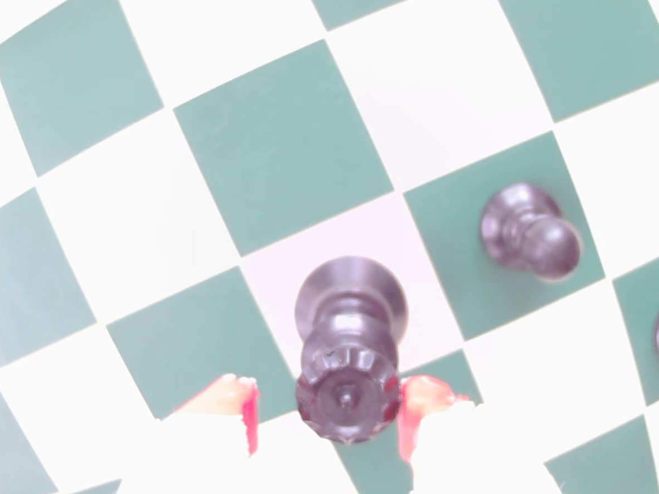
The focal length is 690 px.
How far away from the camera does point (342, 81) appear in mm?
143

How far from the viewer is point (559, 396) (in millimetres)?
153

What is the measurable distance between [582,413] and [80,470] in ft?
0.42

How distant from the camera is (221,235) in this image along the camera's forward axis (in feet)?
0.49

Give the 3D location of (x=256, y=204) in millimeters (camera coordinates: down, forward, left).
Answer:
(-9, 148, 16)

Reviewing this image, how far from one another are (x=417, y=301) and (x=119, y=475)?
0.09 meters

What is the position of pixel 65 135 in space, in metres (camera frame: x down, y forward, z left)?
(-0.026, 0.147, 0.061)

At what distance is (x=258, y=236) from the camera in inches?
5.88

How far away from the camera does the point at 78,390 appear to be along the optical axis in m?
0.16

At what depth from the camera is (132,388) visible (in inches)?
6.16

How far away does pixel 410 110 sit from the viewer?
144mm

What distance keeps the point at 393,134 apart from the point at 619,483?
4.22 inches

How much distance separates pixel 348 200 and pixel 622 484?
0.10m

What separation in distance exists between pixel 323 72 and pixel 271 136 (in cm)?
1.8

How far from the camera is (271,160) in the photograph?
14.6cm

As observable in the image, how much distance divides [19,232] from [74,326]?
2.7cm

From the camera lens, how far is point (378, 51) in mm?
142

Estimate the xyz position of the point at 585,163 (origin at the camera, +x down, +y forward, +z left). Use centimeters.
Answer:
(-1.9, 14.4, -5.7)
